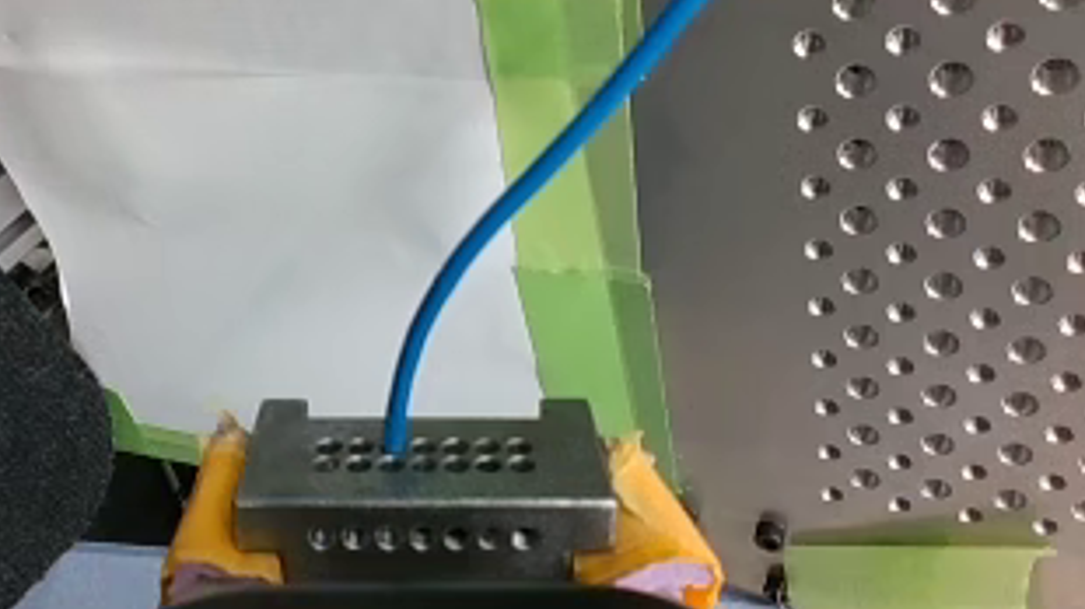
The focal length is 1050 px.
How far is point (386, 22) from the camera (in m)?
0.296
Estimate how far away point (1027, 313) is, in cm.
26.8
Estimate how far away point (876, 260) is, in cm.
27.7
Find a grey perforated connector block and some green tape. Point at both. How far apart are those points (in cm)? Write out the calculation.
Grey perforated connector block: pixel (477, 509), depth ≈ 12.7 cm
Green tape: pixel (932, 600), depth ≈ 33.8 cm
Offset across the image ≈ 17.2 cm
Depth offset = 33.8 - 12.7 = 21.1 cm
Distance = √(offset across the image² + depth offset²) = √(17.2² + 21.1²) = 27.2 cm
